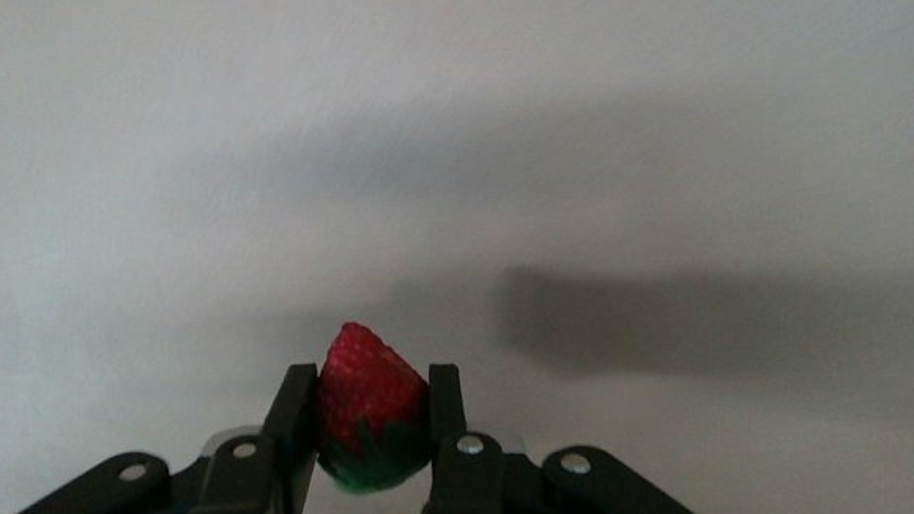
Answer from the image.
1. teleop here, will the strawberry fit between the pads at 5 cm open?
Yes
2. Check the length of the strawberry.
Roughly 3.7 cm.
3. Report the depth value at the strawberry.
The depth is 13.9 cm.
